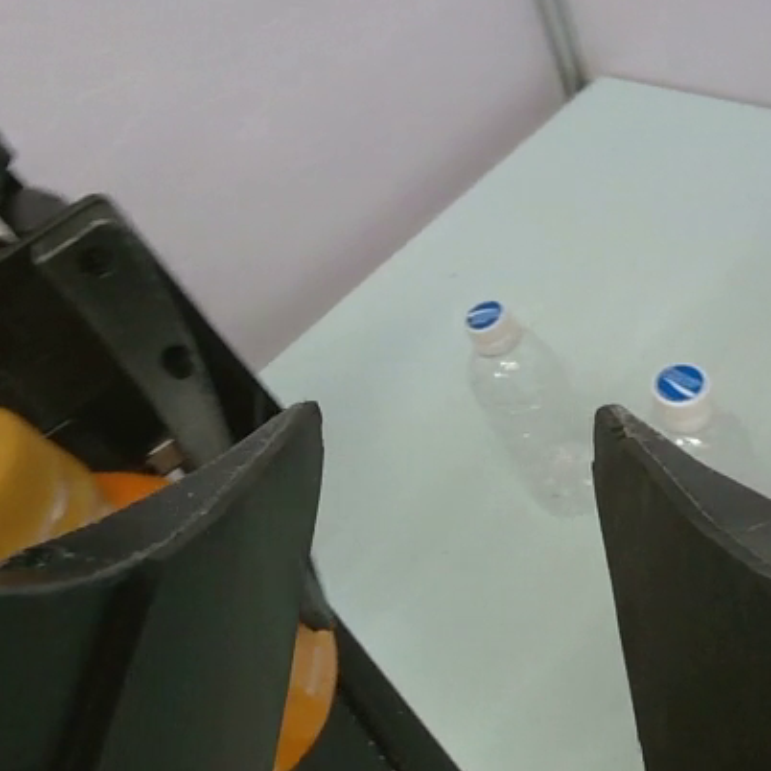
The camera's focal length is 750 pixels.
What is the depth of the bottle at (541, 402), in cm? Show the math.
True span ≈ 5.8 cm
Edges: (496, 429), (569, 387)
Apparent span = √((569 − 496)² + (429 − 387)²) = 84 px
Depth = focal length × true span ÷ apparent span = 750 × 5.8 ÷ 84 = 51.8 cm
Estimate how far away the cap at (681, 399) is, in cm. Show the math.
True span ≈ 3.5 cm
Edges: (681, 363), (681, 432)
Apparent span = 432 − 363 = 69 px
Depth = focal length × true span ÷ apparent span = 750 × 3.5 ÷ 69 = 38.0 cm
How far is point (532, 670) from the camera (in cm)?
52.8
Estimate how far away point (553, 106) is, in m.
1.067
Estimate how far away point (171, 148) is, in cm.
76.4
